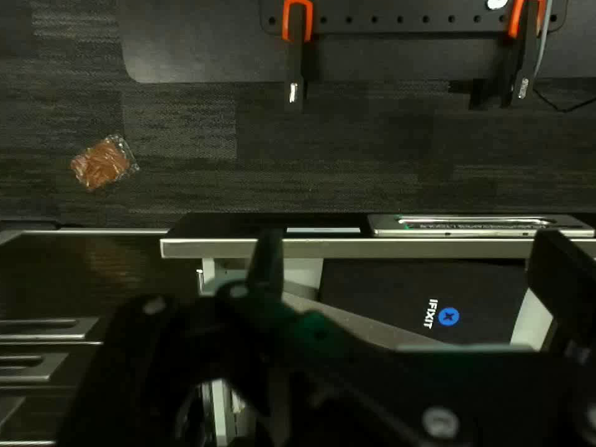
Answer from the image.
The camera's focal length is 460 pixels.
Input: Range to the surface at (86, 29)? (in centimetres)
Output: 124.6 cm
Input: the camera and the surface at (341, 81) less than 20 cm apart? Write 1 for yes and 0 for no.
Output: 0
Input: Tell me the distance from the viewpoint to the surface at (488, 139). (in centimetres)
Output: 123.1 cm
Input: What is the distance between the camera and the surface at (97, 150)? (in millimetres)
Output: 1328 mm
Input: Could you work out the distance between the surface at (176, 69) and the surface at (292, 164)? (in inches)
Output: 31.2 in
